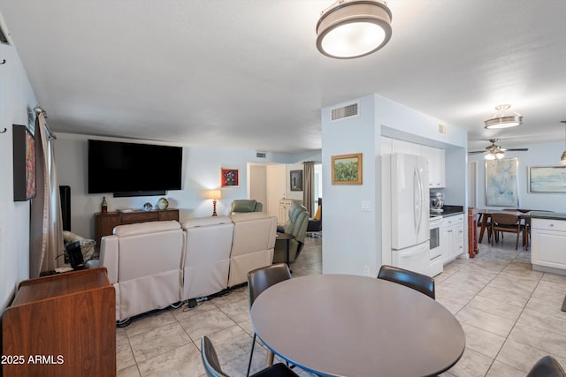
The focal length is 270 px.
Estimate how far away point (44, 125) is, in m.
2.691
